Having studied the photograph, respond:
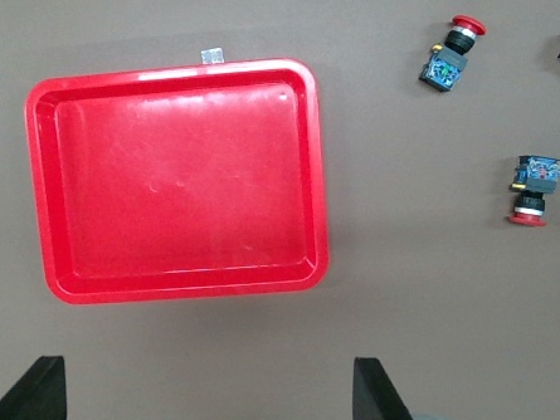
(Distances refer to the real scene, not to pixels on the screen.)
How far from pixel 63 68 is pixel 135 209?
0.186 meters

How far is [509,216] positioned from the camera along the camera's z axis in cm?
59.3

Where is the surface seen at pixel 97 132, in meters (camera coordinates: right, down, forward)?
(-0.216, -0.091, 0.558)

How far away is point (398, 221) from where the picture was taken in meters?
0.589

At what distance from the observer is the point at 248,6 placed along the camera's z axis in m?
0.544

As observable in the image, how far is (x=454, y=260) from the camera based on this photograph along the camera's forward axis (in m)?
0.599

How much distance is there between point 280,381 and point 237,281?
14.5 centimetres

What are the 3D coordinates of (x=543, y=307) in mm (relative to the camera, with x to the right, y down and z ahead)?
(312, 116, 612)

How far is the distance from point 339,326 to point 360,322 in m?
0.026

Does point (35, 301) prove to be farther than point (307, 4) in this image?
Yes

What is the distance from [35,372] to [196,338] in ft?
1.588

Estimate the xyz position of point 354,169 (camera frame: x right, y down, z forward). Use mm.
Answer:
(86, -48, 577)

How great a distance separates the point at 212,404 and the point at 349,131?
376mm

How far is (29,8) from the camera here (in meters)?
0.534

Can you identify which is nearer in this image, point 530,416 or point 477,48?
point 477,48

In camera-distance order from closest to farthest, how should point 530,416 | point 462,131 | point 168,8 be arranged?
point 168,8 → point 462,131 → point 530,416

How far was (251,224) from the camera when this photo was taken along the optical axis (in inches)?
22.91

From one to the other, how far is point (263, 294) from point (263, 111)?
220 mm

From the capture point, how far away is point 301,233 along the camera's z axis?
0.586 meters

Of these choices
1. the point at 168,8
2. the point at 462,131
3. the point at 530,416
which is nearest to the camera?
the point at 168,8

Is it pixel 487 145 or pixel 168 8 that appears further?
pixel 487 145

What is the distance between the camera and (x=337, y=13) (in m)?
0.549

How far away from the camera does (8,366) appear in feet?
1.969
